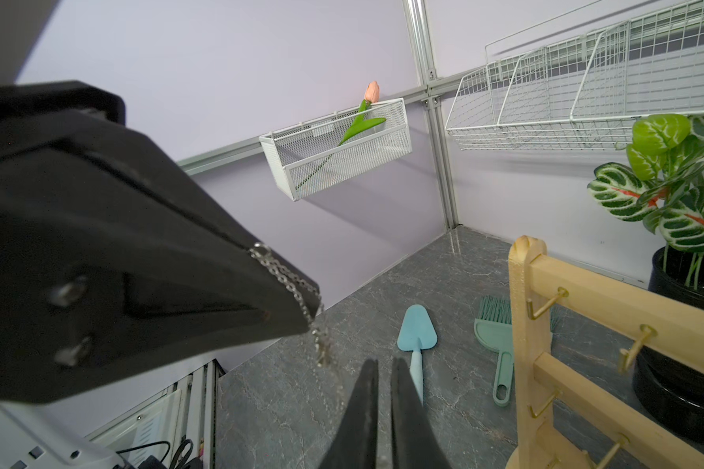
Viewing this photo upside down, on which side of the gold hook near (625,361) does the teal trowel near (417,338) appear: left or right?
right
To look directly at the gold hook near (625,361), should a person facing the camera head-on turn left or right?
left
If I tell the robot to shift its gripper rightward in the camera frame, will that help it reach the teal trowel near (417,338)?
yes
A robot ignoring depth compares the image sizes of the gold hook near (625,361) and the teal trowel near (417,338). Would it overestimate or underestimate the true size of the gold hook near (625,361) relative to the teal trowel near (417,338)?
overestimate
Where would you grab the green hand brush near (493,331), its left or right side, to pull it out toward the nearest side edge of the image?
right
If this image were projected onto a see-through screen, is the green hand brush near (493,331) on the left or right for viewers on the projector's side?
right
